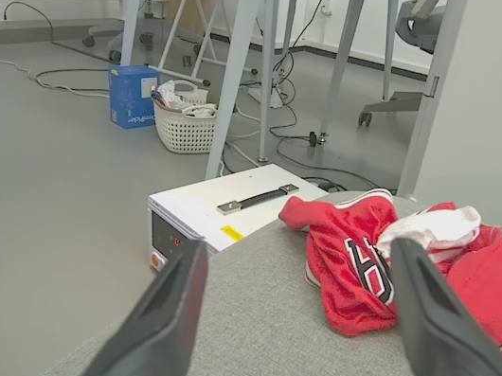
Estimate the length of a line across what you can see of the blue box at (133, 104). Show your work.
Actual size ≈ 20.7 cm
Endpoints: (133, 65), (133, 127)
Apparent size = 127 − 65 = 62 px
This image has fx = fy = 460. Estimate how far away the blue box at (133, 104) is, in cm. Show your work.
Distance from the camera = focal length × actual size ÷ apparent size = 460 × 20.7 ÷ 62 = 153.6 cm
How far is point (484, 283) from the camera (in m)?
0.312
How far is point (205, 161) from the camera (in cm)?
147.5
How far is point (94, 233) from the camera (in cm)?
108.5
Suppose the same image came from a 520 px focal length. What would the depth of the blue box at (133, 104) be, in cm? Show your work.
Distance from the camera = focal length × actual size ÷ apparent size = 520 × 20.7 ÷ 62 = 173.6 cm
